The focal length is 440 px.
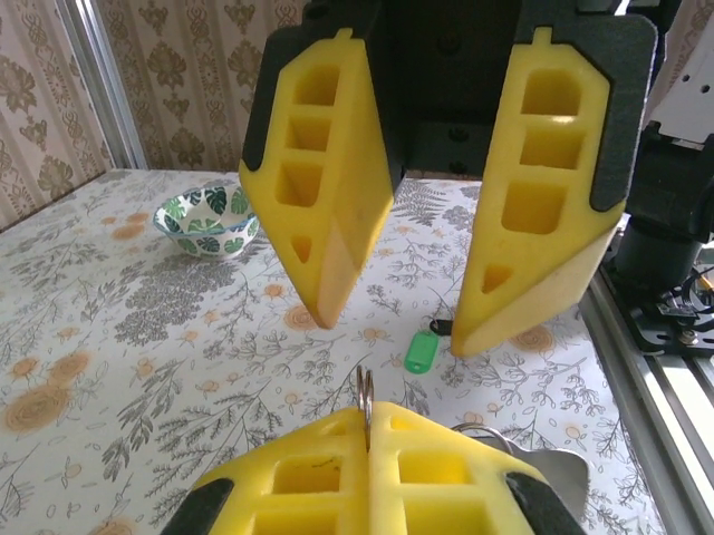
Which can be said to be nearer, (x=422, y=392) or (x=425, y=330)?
(x=422, y=392)

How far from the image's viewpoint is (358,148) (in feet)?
0.342

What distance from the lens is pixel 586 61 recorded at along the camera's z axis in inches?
3.33

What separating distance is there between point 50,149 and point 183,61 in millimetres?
244

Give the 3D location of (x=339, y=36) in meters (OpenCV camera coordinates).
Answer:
(-0.005, -0.055, 0.103)

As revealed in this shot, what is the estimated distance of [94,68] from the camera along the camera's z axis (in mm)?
696

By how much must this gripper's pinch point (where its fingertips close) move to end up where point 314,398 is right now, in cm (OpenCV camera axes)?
(-3.7, 6.4, 23.5)

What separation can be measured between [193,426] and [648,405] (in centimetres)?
33.1

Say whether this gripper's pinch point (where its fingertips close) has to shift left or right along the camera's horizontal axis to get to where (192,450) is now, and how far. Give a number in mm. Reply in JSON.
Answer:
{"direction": "left", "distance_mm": 117}

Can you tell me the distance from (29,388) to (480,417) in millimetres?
353

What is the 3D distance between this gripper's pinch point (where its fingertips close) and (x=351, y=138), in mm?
64

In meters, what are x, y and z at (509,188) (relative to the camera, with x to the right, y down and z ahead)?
(0.029, -0.015, 0.084)

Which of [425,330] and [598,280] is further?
[598,280]

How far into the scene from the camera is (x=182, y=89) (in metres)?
0.720

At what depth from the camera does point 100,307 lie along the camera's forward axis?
43.0cm

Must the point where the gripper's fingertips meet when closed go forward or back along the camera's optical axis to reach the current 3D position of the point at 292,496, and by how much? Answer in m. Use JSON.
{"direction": "back", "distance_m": 0.034}

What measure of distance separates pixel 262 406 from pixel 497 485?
0.289 meters

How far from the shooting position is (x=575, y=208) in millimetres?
79

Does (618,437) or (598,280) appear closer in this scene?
(618,437)

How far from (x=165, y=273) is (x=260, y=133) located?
0.423 meters

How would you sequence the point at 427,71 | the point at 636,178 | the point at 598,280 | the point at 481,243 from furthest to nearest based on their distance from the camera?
the point at 598,280
the point at 636,178
the point at 427,71
the point at 481,243

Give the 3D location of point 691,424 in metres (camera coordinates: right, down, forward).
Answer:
(0.230, 0.109, 0.300)

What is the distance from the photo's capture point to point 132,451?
29.5 centimetres

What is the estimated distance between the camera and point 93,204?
2.086 ft

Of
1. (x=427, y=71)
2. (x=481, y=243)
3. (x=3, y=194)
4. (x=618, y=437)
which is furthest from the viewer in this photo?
(x=3, y=194)

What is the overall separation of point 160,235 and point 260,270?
169 mm

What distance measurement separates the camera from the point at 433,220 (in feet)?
1.838
